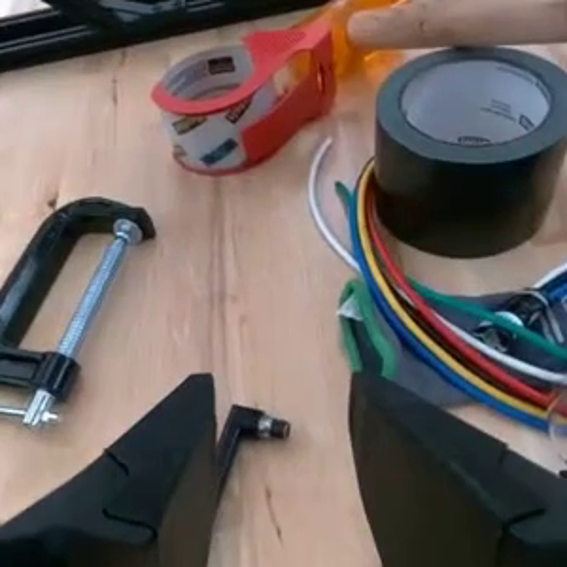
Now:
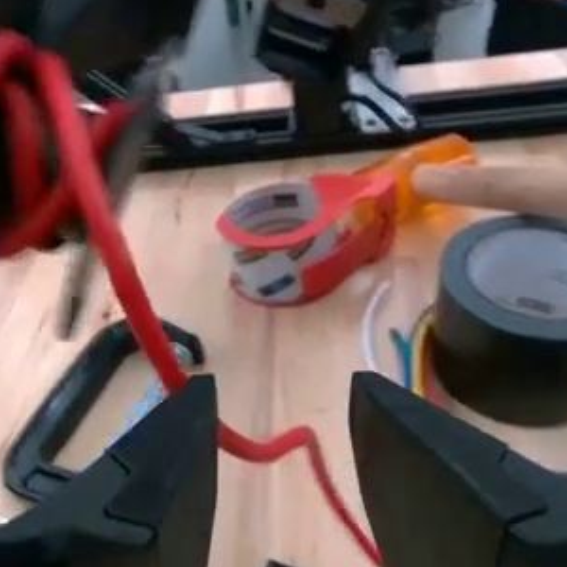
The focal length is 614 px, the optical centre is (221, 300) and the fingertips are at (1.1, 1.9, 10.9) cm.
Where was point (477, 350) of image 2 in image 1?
[414, 187]
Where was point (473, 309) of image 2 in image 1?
[409, 144]
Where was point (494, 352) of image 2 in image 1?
[431, 186]
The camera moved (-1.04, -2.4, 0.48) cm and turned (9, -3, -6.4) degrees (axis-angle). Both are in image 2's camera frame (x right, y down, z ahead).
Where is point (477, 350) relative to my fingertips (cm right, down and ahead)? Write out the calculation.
In image 1: (414, 187)
Lens distortion: small
Without the rotation = (414, 187) rotated by (-9, 3, 6.4) degrees = (453, 307)
Disparity in y = 307 - 350 = -43 px
Pixels from centre = 307 - 300 = 7 px
Depth = (focal length * move down - pixels from centre * move ahead) / disparity = (614 * (-2.4) - 7 * 0.48) / (-43) = (-1473.6 - 3.36) / (-43) = -1476.96 / (-43) = 34.3 cm
Right of the camera = (x - centre x) * depth / focal length = (477 - 221) * 34.3 / 614 = 14.3 cm
Down from the camera = (y - centre y) * depth / focal length = (350 - 300) * 34.3 / 614 = 2.8 cm
From the fingertips = (right, down, depth) - fingertips = (14.3, 2.8, 34.3) - (1.1, 1.9, 10.9) = (13.2, 0.9, 23.4) cm
Would closing now pinch that exact spot? no
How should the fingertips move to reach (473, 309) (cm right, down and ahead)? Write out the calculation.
In image 1: (409, 144)
Lens distortion: small
Without the rotation = (409, 144) rotated by (-9, 3, 6.4) degrees = (451, 265)
Disparity in y = 265 - 309 = -44 px
Pixels from centre = 265 - 300 = -35 px
Depth = (focal length * move down - pixels from centre * move ahead) / disparity = (614 * (-2.4) - (-35) * 0.48) / (-44) = (-1473.6 - (-16.8)) / (-44) = -1456.8 / (-44) = 33.1 cm
Right of the camera = (x - centre x) * depth / focal length = (473 - 221) * 33.1 / 614 = 13.6 cm
Down from the camera = (y - centre y) * depth / focal length = (309 - 300) * 33.1 / 614 = 0.5 cm
From the fingertips = (right, down, depth) - fingertips = (13.6, 0.5, 33.1) - (1.1, 1.9, 10.9) = (12.5, -1.4, 22.2) cm
Would closing now pinch that exact spot? no
